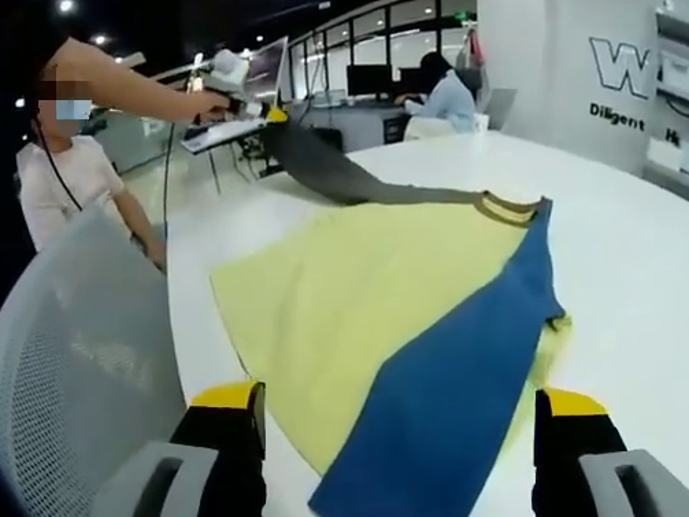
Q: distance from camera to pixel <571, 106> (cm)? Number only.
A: 165.4
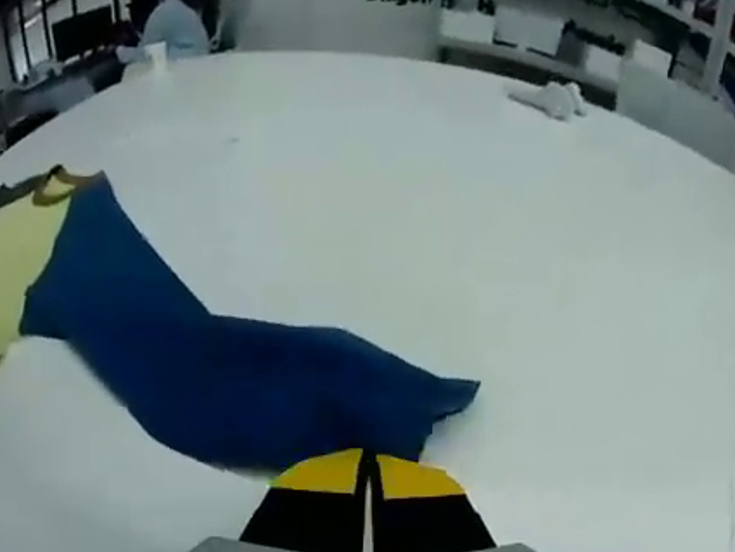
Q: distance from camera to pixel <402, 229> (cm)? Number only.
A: 26.6
